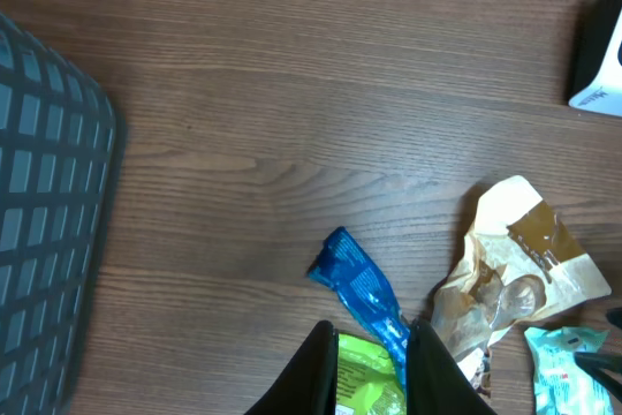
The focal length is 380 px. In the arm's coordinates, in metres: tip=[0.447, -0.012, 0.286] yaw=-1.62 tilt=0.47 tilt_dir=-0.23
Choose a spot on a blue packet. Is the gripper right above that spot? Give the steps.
Blue packet: pixel (346, 271)
Spot straight below the gripper: (339, 244)
Error right in the image ~ 0.006 m
Error up in the image ~ -0.025 m
Image right, in the arm's axes = (cos(yaw), sin(yaw)) = (cos(-1.62), sin(-1.62)) = (-0.049, -0.999)
Image up, in the arm's axes = (-sin(yaw), cos(yaw)) = (0.999, -0.049)
Move = error right * image right + error up * image up = 0.006 * (-0.049, -0.999) + (-0.025) * (0.999, -0.049) = (-0.025, -0.005) m
Target = tip + move = (0.447, -0.012) + (-0.025, -0.005) = (0.422, -0.017) m
Length of the move = sqrt((-0.025)**2 + (-0.005)**2) = 0.025 m
Lined up (within 0.02 m)? 0.025 >= 0.02, so no
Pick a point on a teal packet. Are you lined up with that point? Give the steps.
Teal packet: pixel (568, 393)
Spot straight below the gripper: (339, 244)
Error right in the image ~ 0.238 m
Error up in the image ~ -0.154 m
Image right, in the arm's axes = (cos(yaw), sin(yaw)) = (cos(-1.62), sin(-1.62)) = (-0.049, -0.999)
Image up, in the arm's axes = (-sin(yaw), cos(yaw)) = (0.999, -0.049)
Move = error right * image right + error up * image up = 0.238 * (-0.049, -0.999) + (-0.154) * (0.999, -0.049) = (-0.166, -0.230) m
Target = tip + move = (0.447, -0.012) + (-0.166, -0.230) = (0.281, -0.242) m
Length of the move = sqrt((-0.166)**2 + (-0.230)**2) = 0.284 m
Lined up (within 0.02 m)? 0.284 >= 0.02, so no
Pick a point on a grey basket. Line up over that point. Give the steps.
Grey basket: pixel (59, 127)
Spot straight below the gripper: (339, 244)
Error right in the image ~ -0.198 m
Error up in the image ~ 0.089 m
Image right, in the arm's axes = (cos(yaw), sin(yaw)) = (cos(-1.62), sin(-1.62)) = (-0.049, -0.999)
Image up, in the arm's axes = (-sin(yaw), cos(yaw)) = (0.999, -0.049)
Move = error right * image right + error up * image up = -0.198 * (-0.049, -0.999) + 0.089 * (0.999, -0.049) = (0.099, 0.193) m
Target = tip + move = (0.447, -0.012) + (0.099, 0.193) = (0.546, 0.181) m
Length of the move = sqrt(0.099**2 + 0.193**2) = 0.217 m
Lined up already (within 0.02 m)? 0.217 >= 0.02, so no
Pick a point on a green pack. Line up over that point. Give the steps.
Green pack: pixel (369, 390)
Spot straight below the gripper: (339, 244)
Error right in the image ~ 0.029 m
Error up in the image ~ -0.136 m
Image right, in the arm's axes = (cos(yaw), sin(yaw)) = (cos(-1.62), sin(-1.62)) = (-0.049, -0.999)
Image up, in the arm's axes = (-sin(yaw), cos(yaw)) = (0.999, -0.049)
Move = error right * image right + error up * image up = 0.029 * (-0.049, -0.999) + (-0.136) * (0.999, -0.049) = (-0.137, -0.022) m
Target = tip + move = (0.447, -0.012) + (-0.137, -0.022) = (0.310, -0.034) m
Length of the move = sqrt((-0.137)**2 + (-0.022)**2) = 0.139 m
Lined up already (within 0.02 m)? 0.139 >= 0.02, so no
